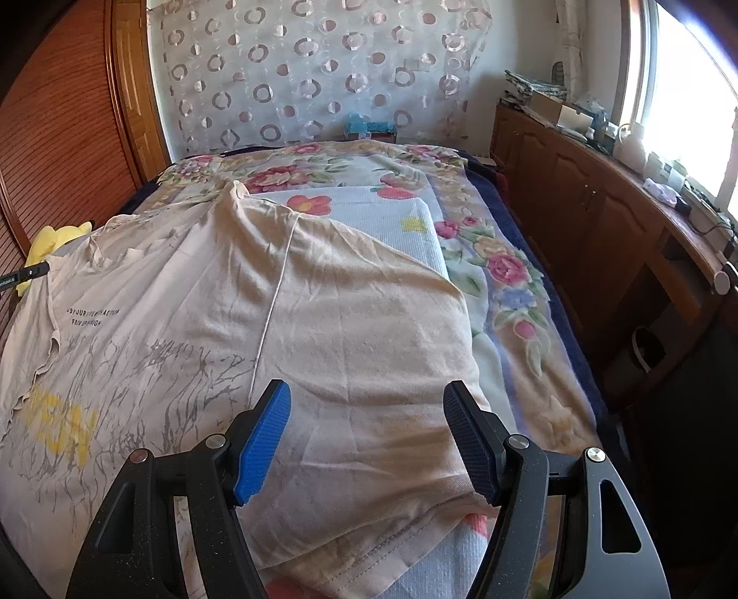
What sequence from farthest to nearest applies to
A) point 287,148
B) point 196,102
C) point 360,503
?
point 196,102
point 287,148
point 360,503

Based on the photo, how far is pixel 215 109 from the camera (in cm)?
138.3

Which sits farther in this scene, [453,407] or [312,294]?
[312,294]

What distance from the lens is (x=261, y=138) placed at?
1600mm

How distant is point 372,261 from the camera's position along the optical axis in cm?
19.0

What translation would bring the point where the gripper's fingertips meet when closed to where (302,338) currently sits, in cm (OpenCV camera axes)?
(-3.6, -2.3, 2.3)

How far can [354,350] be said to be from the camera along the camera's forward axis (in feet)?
0.487

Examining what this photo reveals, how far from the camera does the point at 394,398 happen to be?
13.0 cm

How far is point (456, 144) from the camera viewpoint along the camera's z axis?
1.616 m

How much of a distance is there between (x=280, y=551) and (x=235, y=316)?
0.133 metres

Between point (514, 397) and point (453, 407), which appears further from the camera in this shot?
point (514, 397)

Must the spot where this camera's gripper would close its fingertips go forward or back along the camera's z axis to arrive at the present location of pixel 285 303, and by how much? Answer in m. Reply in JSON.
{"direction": "forward", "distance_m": 0.037}

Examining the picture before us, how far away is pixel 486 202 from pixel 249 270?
2.763 feet

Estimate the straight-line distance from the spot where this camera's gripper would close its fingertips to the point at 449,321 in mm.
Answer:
67

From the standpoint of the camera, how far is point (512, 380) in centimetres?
41.9

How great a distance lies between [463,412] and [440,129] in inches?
77.35

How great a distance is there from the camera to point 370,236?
0.208 metres

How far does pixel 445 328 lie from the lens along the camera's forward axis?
159 millimetres

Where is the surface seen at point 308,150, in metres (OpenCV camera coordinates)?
(-0.253, -0.712, 1.075)

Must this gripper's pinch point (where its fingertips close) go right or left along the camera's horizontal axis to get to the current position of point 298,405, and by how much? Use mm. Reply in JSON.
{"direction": "left", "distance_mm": 33}

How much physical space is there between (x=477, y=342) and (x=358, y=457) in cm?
41.1

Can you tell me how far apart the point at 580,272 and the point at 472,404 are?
118.3cm

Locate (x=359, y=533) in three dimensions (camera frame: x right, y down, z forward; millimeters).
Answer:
(-3, 86, 88)

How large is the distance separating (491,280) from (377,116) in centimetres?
154.1

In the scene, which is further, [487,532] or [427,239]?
[427,239]

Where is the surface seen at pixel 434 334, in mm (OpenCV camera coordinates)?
(37, 11, 156)

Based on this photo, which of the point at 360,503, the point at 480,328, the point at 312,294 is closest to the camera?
the point at 360,503
